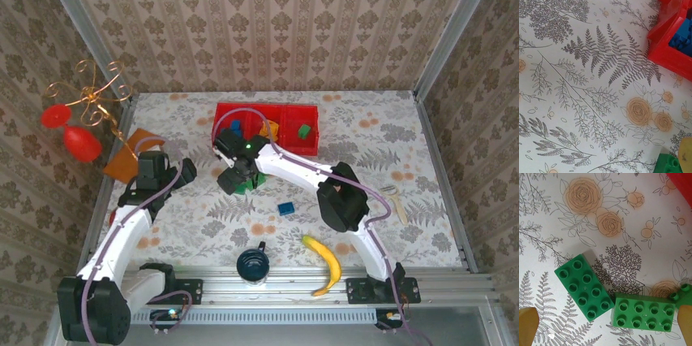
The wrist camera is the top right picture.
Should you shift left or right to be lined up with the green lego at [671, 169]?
Right.
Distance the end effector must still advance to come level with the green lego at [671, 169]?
87 millimetres.
